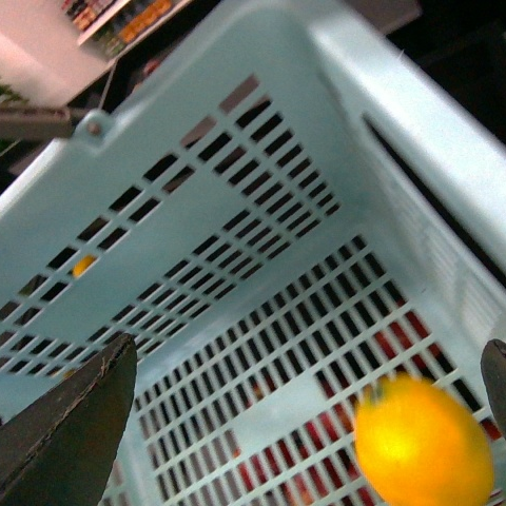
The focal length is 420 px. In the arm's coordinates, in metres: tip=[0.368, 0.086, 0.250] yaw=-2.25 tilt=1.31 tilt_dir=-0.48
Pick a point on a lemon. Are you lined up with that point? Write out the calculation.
Lemon: at (424, 443)
Spot straight below the gripper: (495, 497)
Error right in the picture ≈ -0.024 m
Error up in the picture ≈ 0.025 m
Picture right, in the arm's axes = (cos(yaw), sin(yaw)) = (cos(-2.25), sin(-2.25)) = (-0.628, -0.778)
Picture up, in the arm's axes = (-sin(yaw), cos(yaw)) = (0.778, -0.628)
Move = error right * picture right + error up * picture up = -0.024 * (-0.628, -0.778) + 0.025 * (0.778, -0.628) = (0.035, 0.003) m
Target = tip + move = (0.368, 0.086) + (0.035, 0.003) = (0.403, 0.089) m
Length of the move = sqrt(0.035^2 + 0.003^2) = 0.035 m
Lined up (within 0.02 m)? 0.035 >= 0.02, so no
